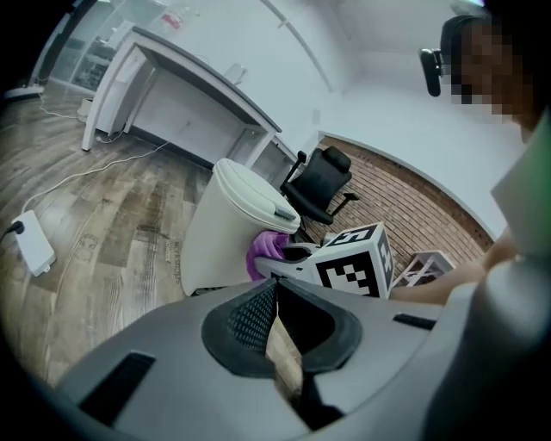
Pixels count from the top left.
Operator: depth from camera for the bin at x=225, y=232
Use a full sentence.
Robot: The image puts the bin at x=225, y=232 at a depth of 246 millimetres.
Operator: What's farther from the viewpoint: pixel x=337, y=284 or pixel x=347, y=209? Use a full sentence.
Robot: Of pixel x=337, y=284 and pixel x=347, y=209, the one sitting further away is pixel x=347, y=209.
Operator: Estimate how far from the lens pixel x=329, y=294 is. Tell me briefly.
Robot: Pixel x=329, y=294 is at a depth of 74 millimetres.
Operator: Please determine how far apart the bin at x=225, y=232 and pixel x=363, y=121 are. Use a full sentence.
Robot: Measured in 3D, the distance from the bin at x=225, y=232 to pixel x=363, y=121 is 2131 millimetres.
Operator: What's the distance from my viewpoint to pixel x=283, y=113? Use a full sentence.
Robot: As far as I can tell, pixel x=283, y=113 is 1463 millimetres from the camera.
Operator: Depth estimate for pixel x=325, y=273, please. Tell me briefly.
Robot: The distance from the camera to pixel x=325, y=273 is 113 millimetres.
